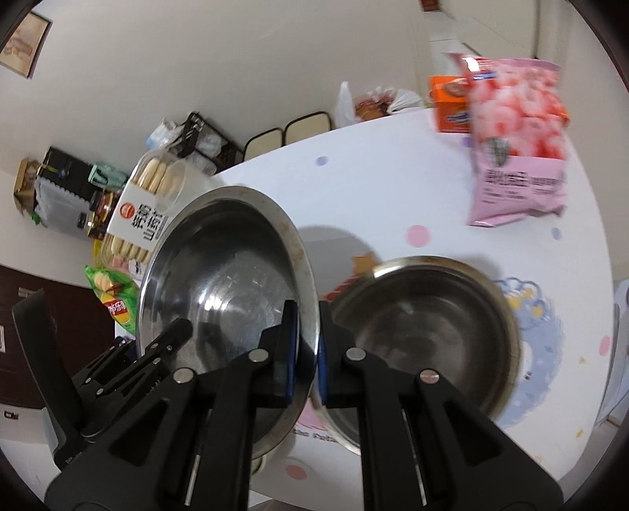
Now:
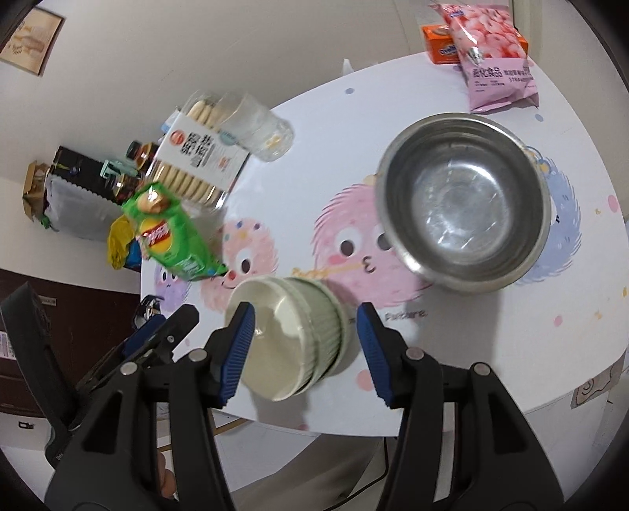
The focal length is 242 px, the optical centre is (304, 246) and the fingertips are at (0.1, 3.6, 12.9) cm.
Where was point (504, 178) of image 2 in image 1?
[474, 333]
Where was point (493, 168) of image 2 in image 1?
[465, 319]
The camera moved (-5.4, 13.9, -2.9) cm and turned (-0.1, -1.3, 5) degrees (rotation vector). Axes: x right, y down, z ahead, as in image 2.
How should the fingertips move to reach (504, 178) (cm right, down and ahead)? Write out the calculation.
Match in image 1: (474, 333)
Lens distortion: too large to triangulate
Estimated depth: about 19.5 cm
Right of the camera: about 22.6 cm
Down from the camera: about -7.7 cm
From the fingertips = (right, down, depth) - fingertips = (22.6, -7.7, 19.5) - (0.1, 3.6, 12.9) = (22.5, -11.3, 6.6) cm
Would closing now pinch that exact spot? no
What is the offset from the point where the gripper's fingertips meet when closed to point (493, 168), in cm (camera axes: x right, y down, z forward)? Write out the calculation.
Match in image 1: (465, 319)
Lens distortion: too large to triangulate
Estimated depth: about 19.9 cm
Right of the camera: about 21.3 cm
Down from the camera: about -8.8 cm
From the fingertips = (right, down, depth) - fingertips = (21.3, -8.8, 19.9) - (0.1, 3.6, 12.9) = (21.2, -12.4, 7.0) cm
Would closing now pinch that exact spot? no
